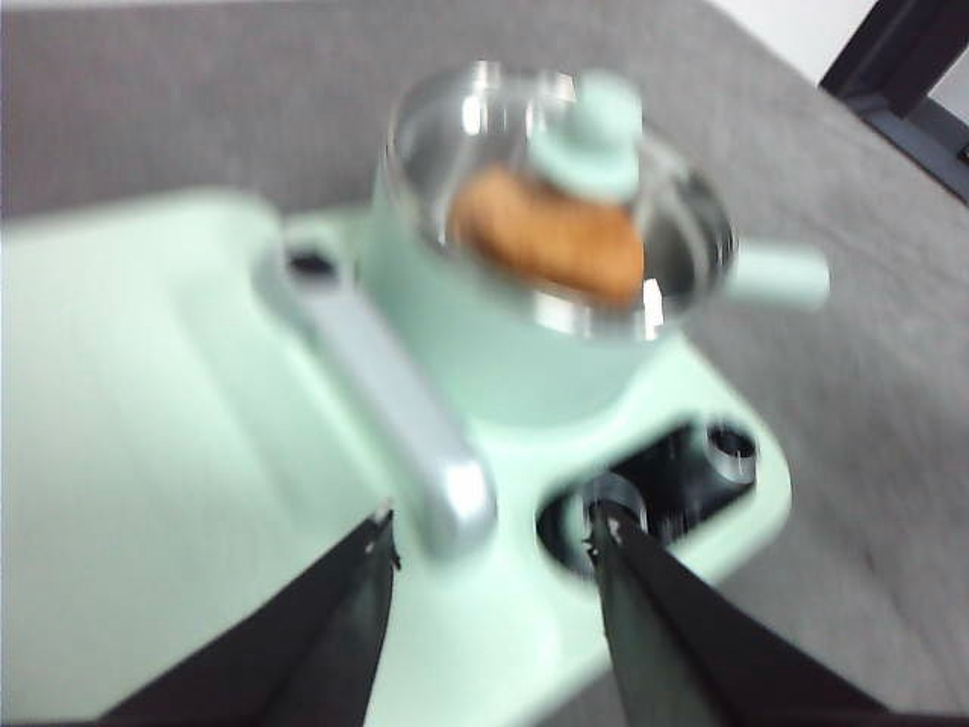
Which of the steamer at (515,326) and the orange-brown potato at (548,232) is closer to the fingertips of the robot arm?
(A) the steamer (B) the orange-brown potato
(A)
